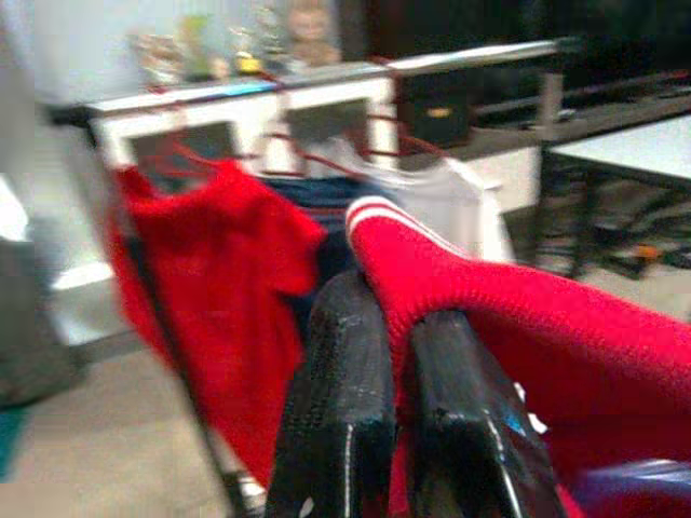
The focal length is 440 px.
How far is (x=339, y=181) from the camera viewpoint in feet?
1.87

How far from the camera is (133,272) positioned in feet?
1.80

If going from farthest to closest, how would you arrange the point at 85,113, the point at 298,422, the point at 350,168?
1. the point at 350,168
2. the point at 85,113
3. the point at 298,422

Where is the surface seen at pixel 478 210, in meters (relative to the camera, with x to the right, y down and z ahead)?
(0.160, -0.061, 0.548)

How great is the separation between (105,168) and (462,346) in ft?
1.72

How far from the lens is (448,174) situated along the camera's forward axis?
0.56 m

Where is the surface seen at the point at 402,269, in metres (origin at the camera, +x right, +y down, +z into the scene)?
(0.009, 0.002, 0.077)

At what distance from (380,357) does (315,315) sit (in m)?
0.02

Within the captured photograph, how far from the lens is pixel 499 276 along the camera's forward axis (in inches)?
2.94

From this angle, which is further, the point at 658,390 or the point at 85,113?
the point at 85,113

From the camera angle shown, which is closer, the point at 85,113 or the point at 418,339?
the point at 418,339

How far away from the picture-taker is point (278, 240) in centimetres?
48.6

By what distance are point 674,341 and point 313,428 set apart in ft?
0.18

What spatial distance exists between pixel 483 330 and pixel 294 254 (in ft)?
1.39

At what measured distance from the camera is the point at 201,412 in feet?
2.28

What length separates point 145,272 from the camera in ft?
1.80

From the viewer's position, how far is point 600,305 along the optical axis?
0.07 m

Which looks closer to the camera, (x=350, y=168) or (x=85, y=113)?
(x=85, y=113)

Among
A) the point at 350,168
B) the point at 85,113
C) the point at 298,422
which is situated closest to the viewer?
the point at 298,422

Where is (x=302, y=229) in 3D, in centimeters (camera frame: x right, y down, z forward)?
(-5.1, -3.2, 47.1)

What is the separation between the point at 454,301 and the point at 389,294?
10mm

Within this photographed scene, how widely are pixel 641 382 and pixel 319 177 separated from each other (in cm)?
53.4

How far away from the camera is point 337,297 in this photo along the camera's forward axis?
0.252 feet
